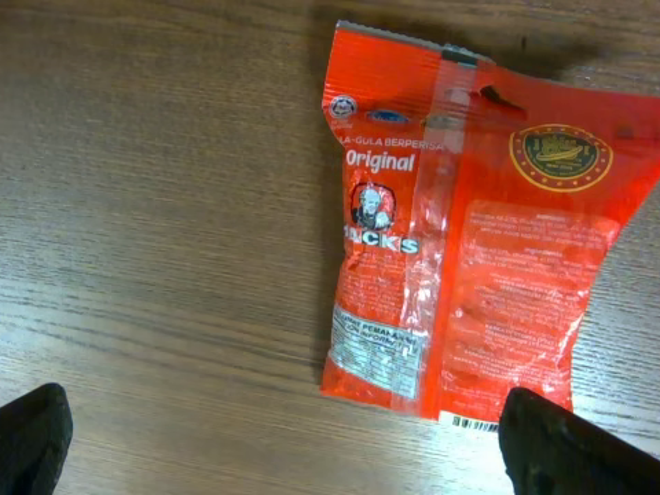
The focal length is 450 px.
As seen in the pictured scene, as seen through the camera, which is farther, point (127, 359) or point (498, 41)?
point (127, 359)

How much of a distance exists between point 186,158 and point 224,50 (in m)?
0.05

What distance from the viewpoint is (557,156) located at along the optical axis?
14.5cm

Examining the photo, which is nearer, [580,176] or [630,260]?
[580,176]

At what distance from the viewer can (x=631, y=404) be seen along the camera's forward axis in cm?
22.6

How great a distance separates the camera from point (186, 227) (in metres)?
0.20

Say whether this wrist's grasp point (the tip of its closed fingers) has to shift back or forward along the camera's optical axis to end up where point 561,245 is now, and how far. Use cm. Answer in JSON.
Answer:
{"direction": "forward", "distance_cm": 4.8}

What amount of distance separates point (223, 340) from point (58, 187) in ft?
0.36

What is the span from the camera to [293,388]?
23.2 cm

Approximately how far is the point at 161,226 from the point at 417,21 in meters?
0.14

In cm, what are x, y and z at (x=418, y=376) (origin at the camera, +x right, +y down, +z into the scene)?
(3.4, 5.0, 17.8)

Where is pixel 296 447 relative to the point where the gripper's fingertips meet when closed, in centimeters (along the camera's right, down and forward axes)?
(-0.9, 7.6, 15.1)

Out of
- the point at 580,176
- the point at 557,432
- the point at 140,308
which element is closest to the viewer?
the point at 557,432

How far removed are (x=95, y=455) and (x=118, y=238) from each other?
0.478 ft

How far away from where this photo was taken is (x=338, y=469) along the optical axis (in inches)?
9.83

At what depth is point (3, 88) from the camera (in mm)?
183

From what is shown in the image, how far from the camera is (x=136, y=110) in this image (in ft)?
0.61

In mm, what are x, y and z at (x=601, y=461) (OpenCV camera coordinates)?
(40, 32, 71)

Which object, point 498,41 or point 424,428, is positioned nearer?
point 498,41

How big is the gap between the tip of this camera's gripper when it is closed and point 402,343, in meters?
0.09

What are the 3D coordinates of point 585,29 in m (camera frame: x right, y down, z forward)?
(0.092, -0.079, 0.171)

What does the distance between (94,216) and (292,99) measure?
0.11 metres

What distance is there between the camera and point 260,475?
255 millimetres

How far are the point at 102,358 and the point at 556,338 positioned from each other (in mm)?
214

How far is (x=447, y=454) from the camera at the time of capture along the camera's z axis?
24.2 centimetres

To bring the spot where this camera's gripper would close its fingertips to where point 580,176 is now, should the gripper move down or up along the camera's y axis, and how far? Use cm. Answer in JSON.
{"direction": "up", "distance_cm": 5.6}

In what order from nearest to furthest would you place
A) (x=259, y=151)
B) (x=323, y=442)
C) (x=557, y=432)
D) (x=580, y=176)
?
(x=557, y=432) < (x=580, y=176) < (x=259, y=151) < (x=323, y=442)
